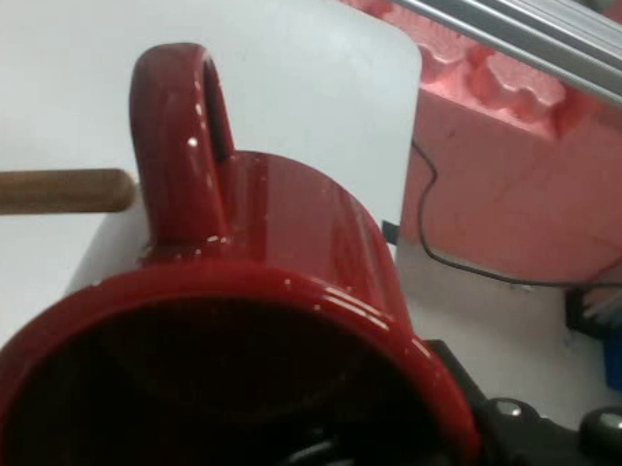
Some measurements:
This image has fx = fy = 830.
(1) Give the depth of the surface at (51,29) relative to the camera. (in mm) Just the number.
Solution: 571
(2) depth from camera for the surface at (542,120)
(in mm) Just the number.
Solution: 1129
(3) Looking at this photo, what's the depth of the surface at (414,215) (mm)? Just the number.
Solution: 1299
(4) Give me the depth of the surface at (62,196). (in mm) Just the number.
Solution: 172
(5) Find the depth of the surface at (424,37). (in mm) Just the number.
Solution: 1082
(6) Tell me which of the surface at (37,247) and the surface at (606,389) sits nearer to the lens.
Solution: surface at (37,247)
